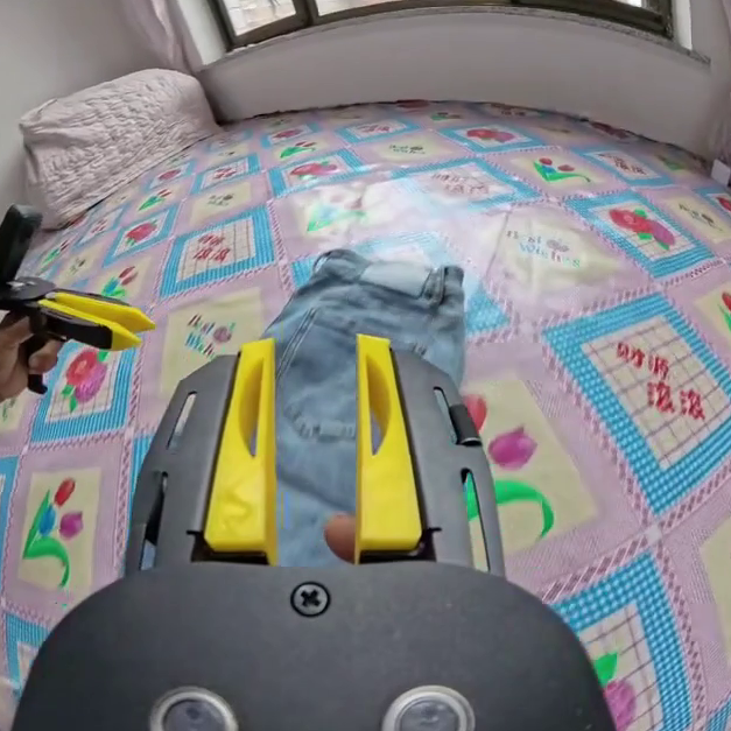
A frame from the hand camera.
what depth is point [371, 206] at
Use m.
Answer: Roughly 0.540 metres from the viewpoint.
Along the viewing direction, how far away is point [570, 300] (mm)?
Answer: Its depth is about 361 millimetres.
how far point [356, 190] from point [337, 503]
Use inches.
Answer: That's roughly 22.2 inches.
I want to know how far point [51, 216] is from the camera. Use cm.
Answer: About 86.4 centimetres from the camera.
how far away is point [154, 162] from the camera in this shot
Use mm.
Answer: Somewhere near 1089 millimetres.
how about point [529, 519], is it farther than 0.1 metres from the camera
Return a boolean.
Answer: true
